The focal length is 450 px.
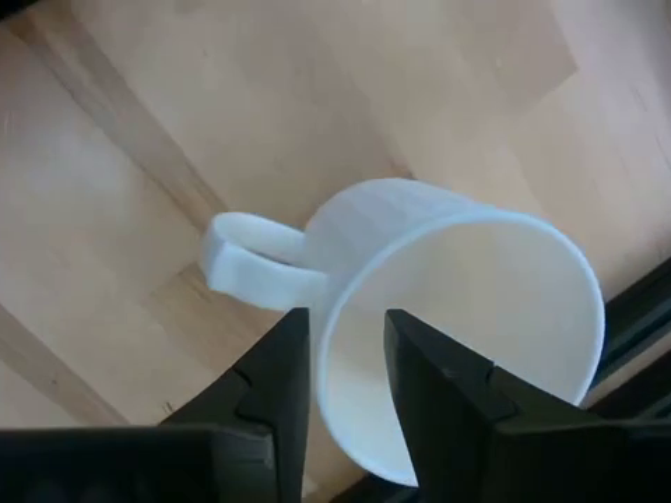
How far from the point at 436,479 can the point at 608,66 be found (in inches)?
8.57

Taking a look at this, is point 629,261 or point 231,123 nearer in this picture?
point 231,123

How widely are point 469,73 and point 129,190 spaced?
15.5 cm

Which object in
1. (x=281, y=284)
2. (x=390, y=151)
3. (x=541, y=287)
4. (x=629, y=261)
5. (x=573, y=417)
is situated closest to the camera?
(x=573, y=417)

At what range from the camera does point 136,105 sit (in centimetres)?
17.6

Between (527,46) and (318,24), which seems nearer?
(318,24)

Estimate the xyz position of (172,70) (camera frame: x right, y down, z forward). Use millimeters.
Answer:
(-64, -71, 175)

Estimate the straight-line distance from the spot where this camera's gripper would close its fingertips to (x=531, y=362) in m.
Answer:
0.079

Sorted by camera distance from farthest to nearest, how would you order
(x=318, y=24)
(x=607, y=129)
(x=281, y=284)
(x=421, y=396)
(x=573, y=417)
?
1. (x=607, y=129)
2. (x=318, y=24)
3. (x=281, y=284)
4. (x=421, y=396)
5. (x=573, y=417)

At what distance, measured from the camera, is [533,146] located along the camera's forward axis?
0.219 meters

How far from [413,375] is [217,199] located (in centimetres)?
13.1

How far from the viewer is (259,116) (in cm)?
18.7

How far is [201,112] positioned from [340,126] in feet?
0.190

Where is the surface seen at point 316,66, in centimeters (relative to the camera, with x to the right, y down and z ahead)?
(-0.8, -7.6, 18.7)

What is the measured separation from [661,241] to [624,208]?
32 mm

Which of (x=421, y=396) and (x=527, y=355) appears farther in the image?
(x=527, y=355)

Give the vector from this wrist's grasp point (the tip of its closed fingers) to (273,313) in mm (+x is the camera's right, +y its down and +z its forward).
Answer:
(-35, 10, 102)

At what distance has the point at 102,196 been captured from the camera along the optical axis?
182 millimetres

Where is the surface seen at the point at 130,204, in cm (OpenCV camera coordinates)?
(-8.5, -1.9, 18.5)

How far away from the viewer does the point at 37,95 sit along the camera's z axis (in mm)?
167

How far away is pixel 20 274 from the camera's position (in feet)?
0.600

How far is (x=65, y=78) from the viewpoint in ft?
0.550

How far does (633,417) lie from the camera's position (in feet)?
0.832

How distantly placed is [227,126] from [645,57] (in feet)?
0.652

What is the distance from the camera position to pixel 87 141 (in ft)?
0.575

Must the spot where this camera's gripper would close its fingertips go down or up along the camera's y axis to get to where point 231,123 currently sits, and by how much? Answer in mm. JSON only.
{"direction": "up", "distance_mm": 71}

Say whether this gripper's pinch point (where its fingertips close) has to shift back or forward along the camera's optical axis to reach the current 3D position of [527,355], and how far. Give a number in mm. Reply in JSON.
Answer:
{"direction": "forward", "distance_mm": 48}
